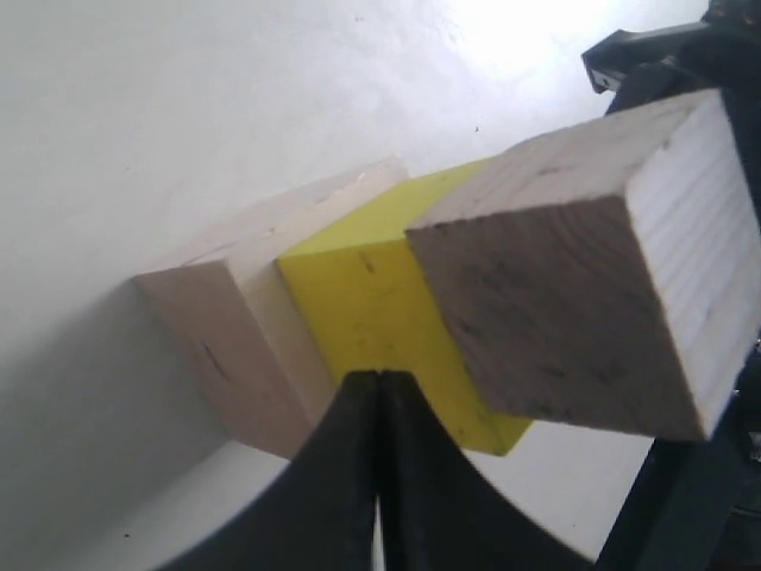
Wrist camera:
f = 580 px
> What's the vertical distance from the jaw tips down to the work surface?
I'd estimate 0.142 metres.
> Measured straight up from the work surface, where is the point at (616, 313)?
It's 0.181 metres up.
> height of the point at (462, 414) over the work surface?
It's 0.130 metres up.
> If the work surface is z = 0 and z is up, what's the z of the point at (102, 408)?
It's 0.000 metres up.
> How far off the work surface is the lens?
It's 0.235 metres up.
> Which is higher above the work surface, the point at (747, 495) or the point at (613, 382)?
The point at (613, 382) is higher.
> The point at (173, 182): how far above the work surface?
It's 0.000 metres up.
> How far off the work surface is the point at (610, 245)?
Its height is 0.185 metres.
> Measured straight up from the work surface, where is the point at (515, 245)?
It's 0.166 metres up.
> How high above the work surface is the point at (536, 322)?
Its height is 0.164 metres.
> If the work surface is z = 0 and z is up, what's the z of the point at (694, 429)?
It's 0.188 metres up.
